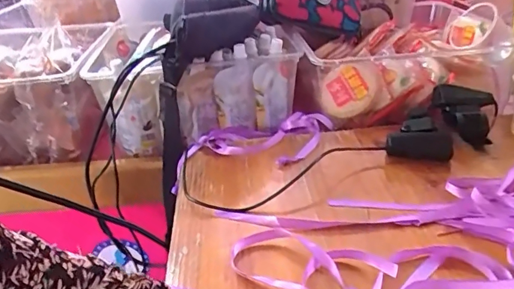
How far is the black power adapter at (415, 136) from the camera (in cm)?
51.9
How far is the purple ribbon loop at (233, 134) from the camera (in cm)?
58.5
